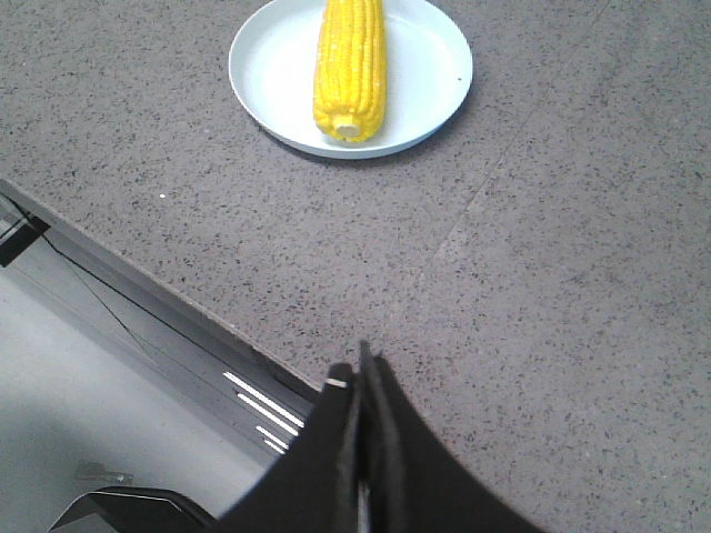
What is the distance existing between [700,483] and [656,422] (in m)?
0.035

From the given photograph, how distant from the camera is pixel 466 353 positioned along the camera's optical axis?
12.62 inches

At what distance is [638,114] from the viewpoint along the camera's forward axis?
420mm

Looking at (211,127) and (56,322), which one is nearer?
(211,127)

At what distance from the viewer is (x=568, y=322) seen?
0.331 meters

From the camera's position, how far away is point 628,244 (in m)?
0.360

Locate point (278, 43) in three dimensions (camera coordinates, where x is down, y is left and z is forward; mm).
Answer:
(-171, 60, 448)

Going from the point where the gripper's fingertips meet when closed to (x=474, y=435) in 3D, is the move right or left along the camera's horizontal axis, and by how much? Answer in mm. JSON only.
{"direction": "right", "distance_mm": 63}

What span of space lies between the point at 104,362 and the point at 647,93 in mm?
1197

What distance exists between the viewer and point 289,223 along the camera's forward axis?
364mm

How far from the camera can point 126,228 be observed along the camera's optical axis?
0.360 meters

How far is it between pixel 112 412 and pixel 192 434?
18.5 cm

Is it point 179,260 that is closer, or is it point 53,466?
point 179,260

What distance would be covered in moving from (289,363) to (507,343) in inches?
5.06

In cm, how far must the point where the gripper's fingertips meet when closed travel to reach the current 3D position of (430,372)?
20.6

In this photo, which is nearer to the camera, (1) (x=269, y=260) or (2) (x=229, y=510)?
(2) (x=229, y=510)

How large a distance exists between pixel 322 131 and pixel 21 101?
0.761 ft

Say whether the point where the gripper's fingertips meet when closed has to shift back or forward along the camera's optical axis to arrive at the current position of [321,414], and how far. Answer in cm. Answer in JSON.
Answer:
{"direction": "back", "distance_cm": 2.6}

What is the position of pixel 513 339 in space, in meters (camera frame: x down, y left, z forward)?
(0.051, -0.096, 0.325)

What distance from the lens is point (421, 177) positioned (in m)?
0.386

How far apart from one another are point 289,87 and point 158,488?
98.9cm

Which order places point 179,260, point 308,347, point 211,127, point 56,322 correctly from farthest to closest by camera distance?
point 56,322
point 211,127
point 179,260
point 308,347

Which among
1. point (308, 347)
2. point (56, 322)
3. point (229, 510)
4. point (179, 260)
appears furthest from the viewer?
point (56, 322)

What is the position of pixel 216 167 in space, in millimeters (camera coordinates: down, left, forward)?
(-61, 96, 388)

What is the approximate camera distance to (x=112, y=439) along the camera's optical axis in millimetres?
1170

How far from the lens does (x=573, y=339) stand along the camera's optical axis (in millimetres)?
326

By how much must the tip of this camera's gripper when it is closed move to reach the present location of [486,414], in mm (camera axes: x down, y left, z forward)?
(57, -71, 186)
